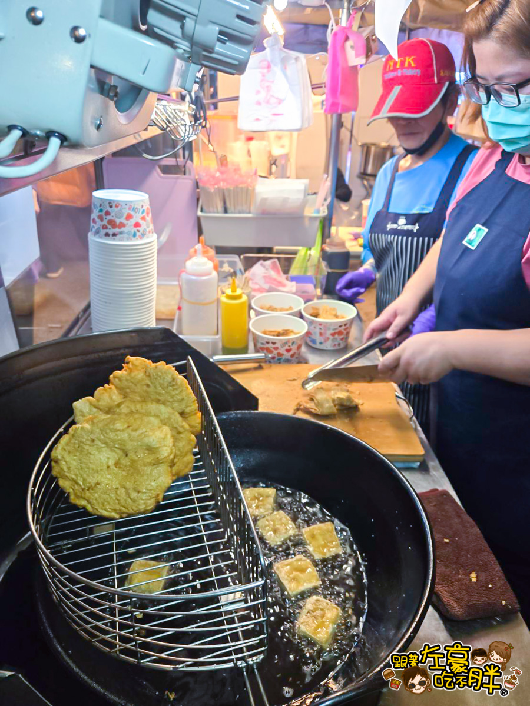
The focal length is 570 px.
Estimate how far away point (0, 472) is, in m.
0.73
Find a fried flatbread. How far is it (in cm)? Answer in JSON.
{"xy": [115, 463], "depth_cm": 72.5}
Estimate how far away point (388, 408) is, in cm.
112.4
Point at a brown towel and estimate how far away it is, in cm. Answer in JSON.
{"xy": [465, 564], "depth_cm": 77.9}
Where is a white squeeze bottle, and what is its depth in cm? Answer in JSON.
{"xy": [198, 296], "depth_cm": 130.4}
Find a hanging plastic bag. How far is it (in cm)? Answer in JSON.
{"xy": [344, 68], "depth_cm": 153.3}
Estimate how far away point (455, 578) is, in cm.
75.8
